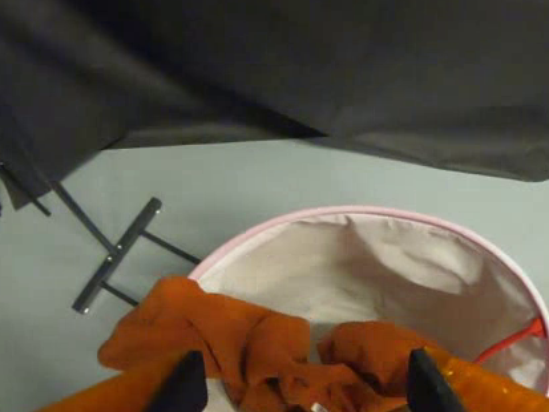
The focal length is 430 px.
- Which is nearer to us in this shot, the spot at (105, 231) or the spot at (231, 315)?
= spot at (231, 315)
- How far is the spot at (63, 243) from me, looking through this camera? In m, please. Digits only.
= 0.928
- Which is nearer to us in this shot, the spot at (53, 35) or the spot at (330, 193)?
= spot at (53, 35)
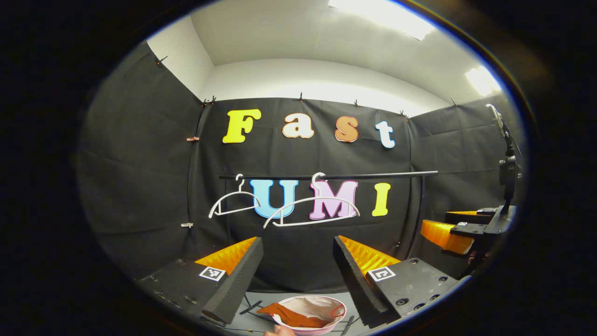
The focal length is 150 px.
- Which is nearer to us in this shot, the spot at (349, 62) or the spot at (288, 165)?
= spot at (288, 165)
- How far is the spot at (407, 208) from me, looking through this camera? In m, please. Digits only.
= 0.996
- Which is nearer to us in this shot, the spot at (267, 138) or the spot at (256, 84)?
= spot at (267, 138)
